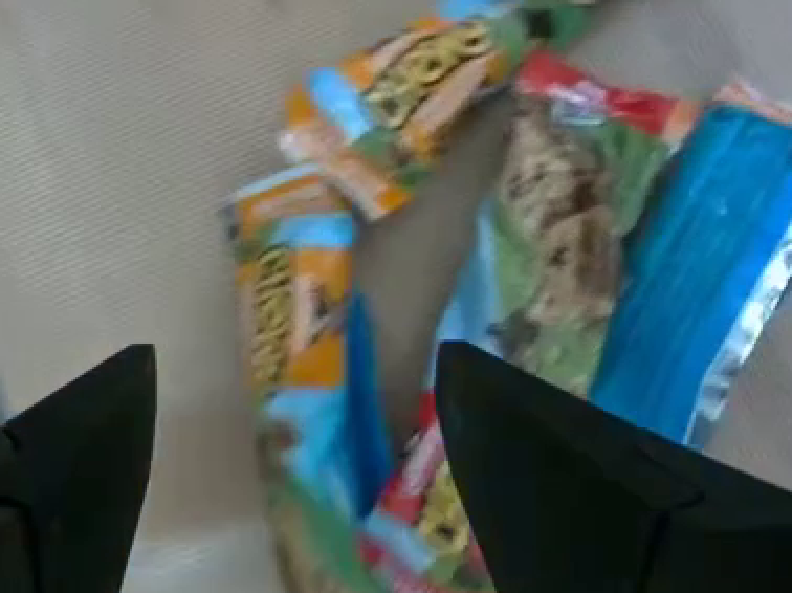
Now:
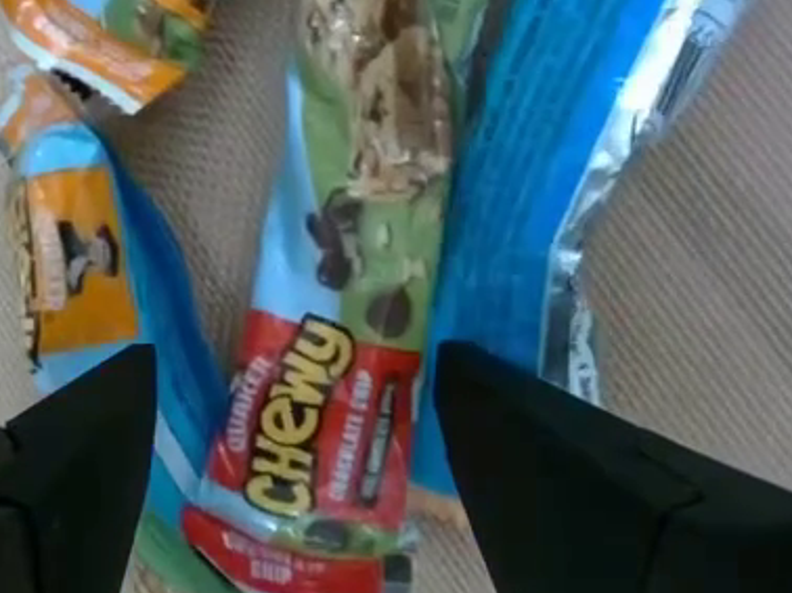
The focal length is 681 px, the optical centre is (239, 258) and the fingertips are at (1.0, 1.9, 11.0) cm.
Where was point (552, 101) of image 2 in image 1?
[700, 283]
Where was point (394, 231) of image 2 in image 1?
[566, 350]
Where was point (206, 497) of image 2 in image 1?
[372, 530]
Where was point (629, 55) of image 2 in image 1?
[759, 265]
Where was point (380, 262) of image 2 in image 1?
[551, 370]
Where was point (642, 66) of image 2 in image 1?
[768, 274]
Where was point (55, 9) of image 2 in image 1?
[318, 126]
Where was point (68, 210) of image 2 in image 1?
[324, 277]
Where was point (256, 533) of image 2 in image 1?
[411, 565]
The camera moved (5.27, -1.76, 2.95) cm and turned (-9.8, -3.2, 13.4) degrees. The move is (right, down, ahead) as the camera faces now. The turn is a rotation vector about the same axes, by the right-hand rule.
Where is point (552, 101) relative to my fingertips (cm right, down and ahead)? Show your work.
Same point in image 1: (700, 283)
Lens distortion: small
With the camera's turn undone = (700, 283) rotated by (9.8, 3.2, -13.4) degrees = (748, 46)
Disparity in x = 748 - 552 = 196 px
Pixels from centre = 748 - 239 = 509 px
Depth = (focal length * move right - pixels from centre * move ahead) / disparity = (681 * 5.27 - 509 * 2.95) / 196 = (3588.87 - 1501.55) / 196 = 2087.32 / 196 = 10.6 cm
Right of the camera = (x - centre x) * depth / focal length = (552 - 239) * 10.6 / 681 = 4.9 cm
Down from the camera = (y - centre y) * depth / focal length = (101 - 258) * 10.6 / 681 = -2.4 cm
From the fingertips = (right, down, depth) - fingertips = (4.9, -2.4, 10.6) - (1.0, 1.9, 11.0) = (3.9, -4.3, -0.4) cm
Between the fingers? no
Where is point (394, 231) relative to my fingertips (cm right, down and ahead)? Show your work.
Same point in image 1: (566, 350)
Lens distortion: small
With the camera's turn undone = (566, 350) rotated by (9.8, 3.2, -13.4) degrees = (614, 150)
Disparity in x = 614 - 394 = 220 px
Pixels from centre = 614 - 239 = 375 px
Depth = (focal length * move right - pixels from centre * move ahead) / disparity = (681 * 5.27 - 375 * 2.95) / 220 = (3588.87 - 1106.25) / 220 = 2482.62 / 220 = 11.3 cm
Right of the camera = (x - centre x) * depth / focal length = (394 - 239) * 11.3 / 681 = 2.6 cm
Down from the camera = (y - centre y) * depth / focal length = (231 - 258) * 11.3 / 681 = -0.4 cm
From the fingertips = (right, down, depth) - fingertips = (2.6, -0.4, 11.3) - (1.0, 1.9, 11.0) = (1.6, -2.3, 0.3) cm
Between the fingers? no
